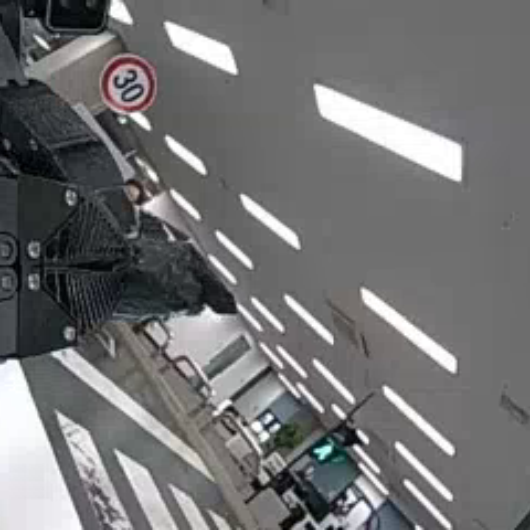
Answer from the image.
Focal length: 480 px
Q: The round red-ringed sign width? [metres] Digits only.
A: 0.43
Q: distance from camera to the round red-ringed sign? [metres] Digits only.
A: 3.69
